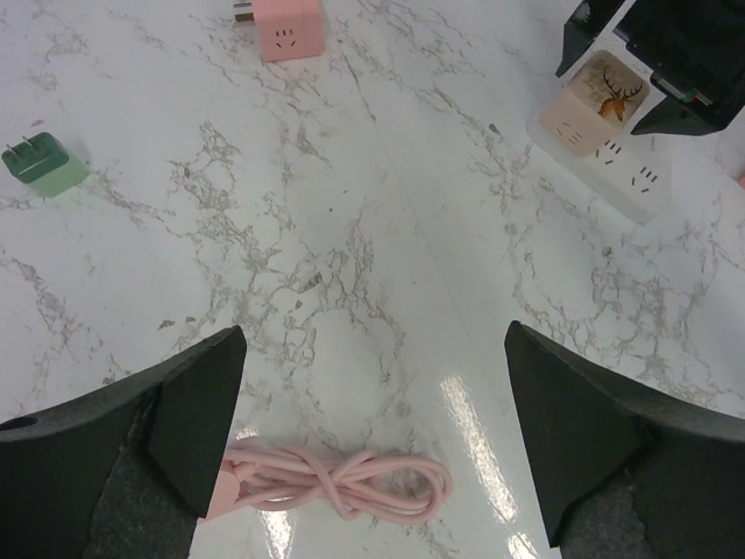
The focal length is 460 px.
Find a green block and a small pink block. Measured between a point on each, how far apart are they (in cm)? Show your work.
Green block: pixel (37, 162), depth ≈ 36.5 cm
Small pink block: pixel (291, 26), depth ≈ 41.2 cm
Difference in the image plane ≈ 23.9 cm
Depth difference = 41.2 − 36.5 = 4.7 cm
Total distance = √(difference in the image plane² + depth difference²) = √(23.9² + 4.7²) = 24.4 cm
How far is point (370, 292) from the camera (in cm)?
40.6
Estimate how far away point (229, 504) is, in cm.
33.6
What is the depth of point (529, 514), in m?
0.375
